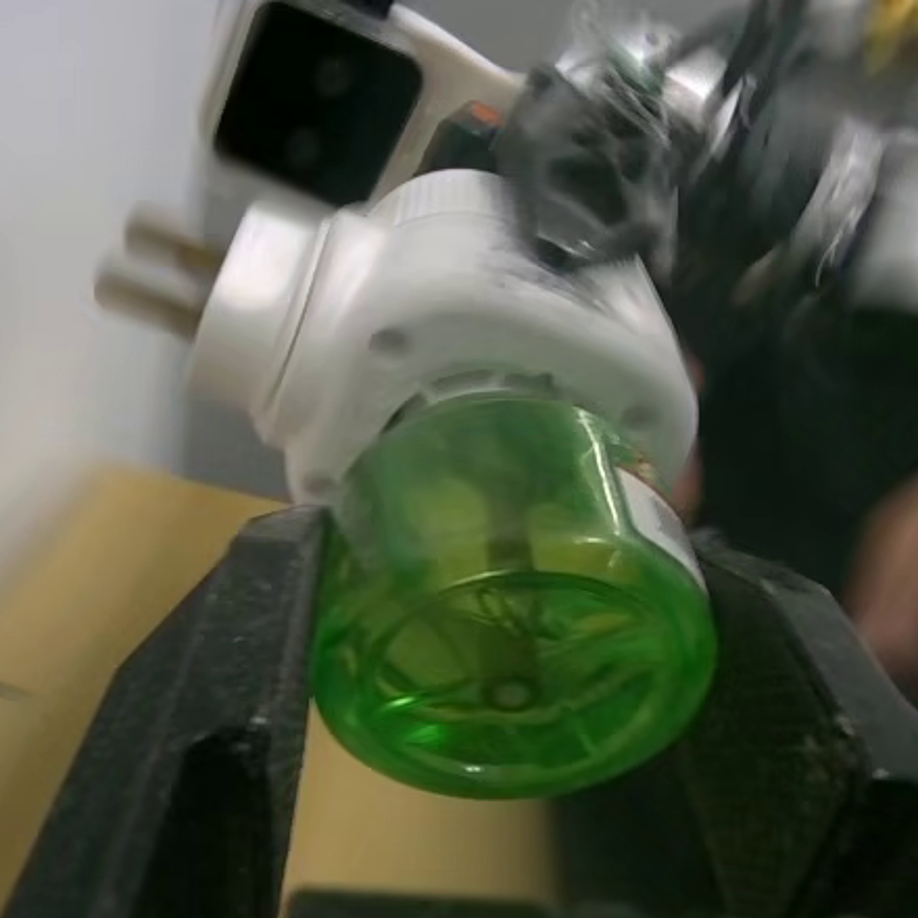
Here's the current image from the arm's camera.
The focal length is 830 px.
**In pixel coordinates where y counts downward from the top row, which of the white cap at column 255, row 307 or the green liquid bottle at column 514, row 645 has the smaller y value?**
the white cap

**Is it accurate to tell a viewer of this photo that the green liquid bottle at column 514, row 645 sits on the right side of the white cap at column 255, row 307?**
yes

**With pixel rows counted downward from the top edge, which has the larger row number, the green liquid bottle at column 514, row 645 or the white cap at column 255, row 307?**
the green liquid bottle

